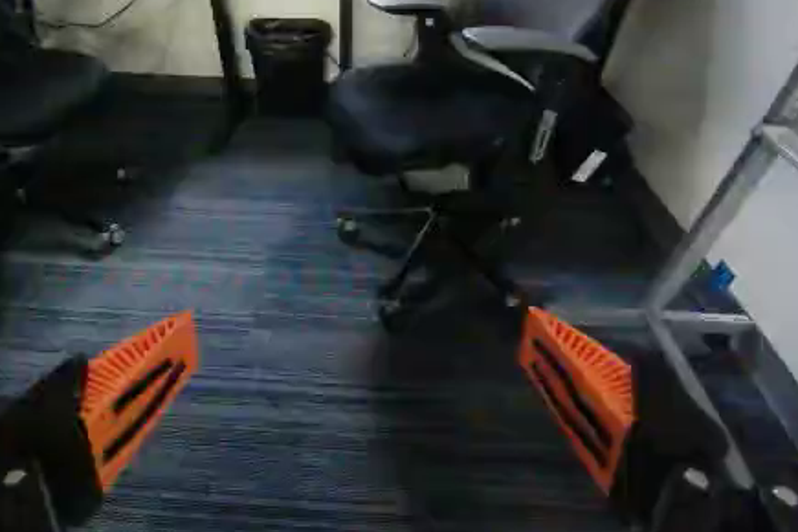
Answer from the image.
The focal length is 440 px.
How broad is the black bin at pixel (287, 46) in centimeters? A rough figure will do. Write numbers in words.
thirty-two centimetres
